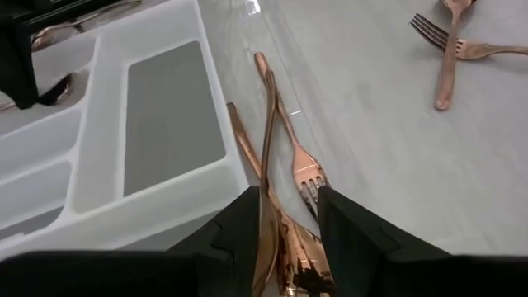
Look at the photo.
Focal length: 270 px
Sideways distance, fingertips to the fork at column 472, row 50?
163 mm right

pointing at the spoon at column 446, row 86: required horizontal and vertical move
134 mm right, 29 mm up

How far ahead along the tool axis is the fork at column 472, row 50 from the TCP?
142 mm

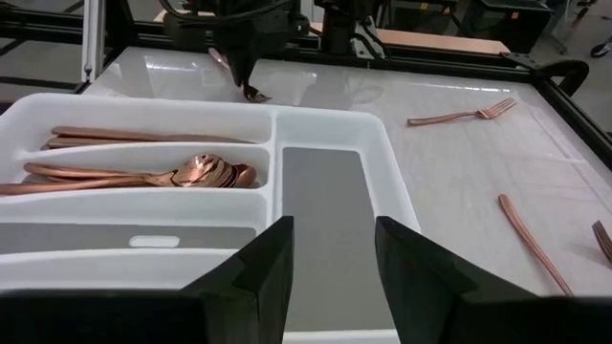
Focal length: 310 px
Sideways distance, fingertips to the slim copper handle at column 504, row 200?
213 mm right

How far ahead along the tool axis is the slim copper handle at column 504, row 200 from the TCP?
219 mm

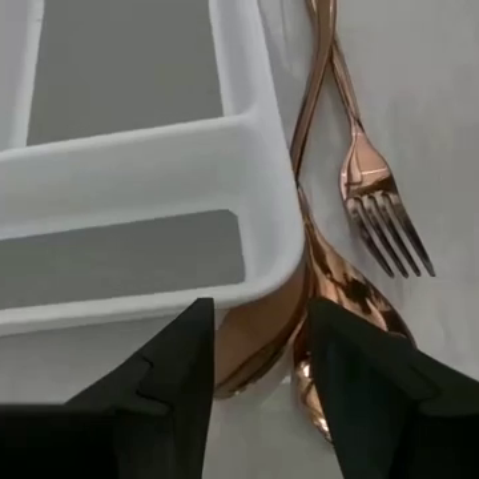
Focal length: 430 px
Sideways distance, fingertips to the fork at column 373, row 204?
51 mm right

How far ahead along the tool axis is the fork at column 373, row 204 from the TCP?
71 mm

